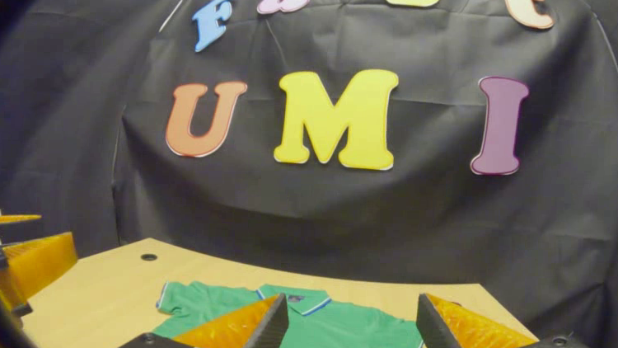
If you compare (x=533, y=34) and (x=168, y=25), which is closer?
(x=533, y=34)

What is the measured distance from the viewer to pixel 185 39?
3.058 ft

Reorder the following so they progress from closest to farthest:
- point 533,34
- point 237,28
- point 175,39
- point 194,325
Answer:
point 194,325 < point 533,34 < point 237,28 < point 175,39

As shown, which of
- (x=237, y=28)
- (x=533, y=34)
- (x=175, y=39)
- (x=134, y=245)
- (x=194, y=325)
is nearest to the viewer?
(x=194, y=325)

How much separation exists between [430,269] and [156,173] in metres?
0.993

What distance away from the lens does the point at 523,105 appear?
0.502 meters

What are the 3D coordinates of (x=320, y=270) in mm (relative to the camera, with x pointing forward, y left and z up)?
(744, -28, -328)

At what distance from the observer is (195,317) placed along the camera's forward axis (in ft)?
1.346

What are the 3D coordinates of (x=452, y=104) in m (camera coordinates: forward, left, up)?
(0.583, -0.360, 0.210)

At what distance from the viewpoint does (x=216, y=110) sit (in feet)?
2.744

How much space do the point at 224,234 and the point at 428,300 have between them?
78.3 cm

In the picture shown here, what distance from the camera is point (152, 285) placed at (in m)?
0.513

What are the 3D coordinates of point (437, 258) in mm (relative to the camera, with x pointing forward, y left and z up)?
(640, -354, -271)

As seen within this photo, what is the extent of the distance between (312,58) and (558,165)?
79.8 centimetres

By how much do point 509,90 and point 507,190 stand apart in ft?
1.005

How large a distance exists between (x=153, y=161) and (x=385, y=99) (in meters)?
0.831

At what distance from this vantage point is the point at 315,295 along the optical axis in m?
0.570

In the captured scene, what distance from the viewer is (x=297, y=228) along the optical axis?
0.740m

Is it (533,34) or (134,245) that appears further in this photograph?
(134,245)

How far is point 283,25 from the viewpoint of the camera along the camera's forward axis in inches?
30.43

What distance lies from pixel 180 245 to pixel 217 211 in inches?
10.01

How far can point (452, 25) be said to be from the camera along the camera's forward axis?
1.947ft

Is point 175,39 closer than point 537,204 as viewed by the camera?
No
